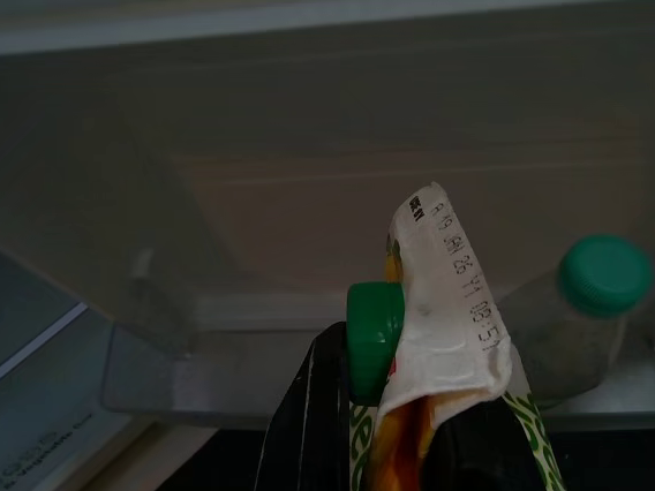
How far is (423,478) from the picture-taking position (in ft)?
0.228

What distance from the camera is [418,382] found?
68mm

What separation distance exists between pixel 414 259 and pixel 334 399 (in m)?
0.029

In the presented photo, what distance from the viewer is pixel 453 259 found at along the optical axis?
8.1cm

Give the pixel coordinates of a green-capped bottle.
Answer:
(604,274)

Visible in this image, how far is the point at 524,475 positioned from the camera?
0.198 ft

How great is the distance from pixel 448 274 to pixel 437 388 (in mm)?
21

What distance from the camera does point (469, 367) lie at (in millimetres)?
67

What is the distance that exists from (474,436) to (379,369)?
2.2 cm

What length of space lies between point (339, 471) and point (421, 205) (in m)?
0.053

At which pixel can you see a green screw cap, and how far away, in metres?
(375, 339), 0.081 metres

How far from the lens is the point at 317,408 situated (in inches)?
2.85

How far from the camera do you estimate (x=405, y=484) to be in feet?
0.234

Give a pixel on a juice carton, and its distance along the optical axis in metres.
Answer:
[450, 317], 0.073 metres

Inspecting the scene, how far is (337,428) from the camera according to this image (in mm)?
69

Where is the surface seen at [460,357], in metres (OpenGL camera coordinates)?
(0.020, -0.016, -0.068)

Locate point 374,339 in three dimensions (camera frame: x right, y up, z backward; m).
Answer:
(0.008, -0.016, -0.081)
